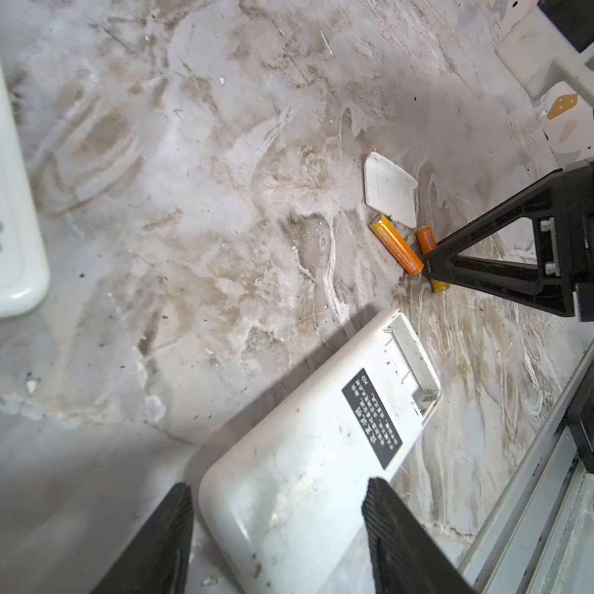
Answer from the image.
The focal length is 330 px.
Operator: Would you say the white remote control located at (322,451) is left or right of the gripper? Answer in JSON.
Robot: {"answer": "right"}
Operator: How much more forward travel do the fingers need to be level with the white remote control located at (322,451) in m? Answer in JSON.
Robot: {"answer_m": 0.029}
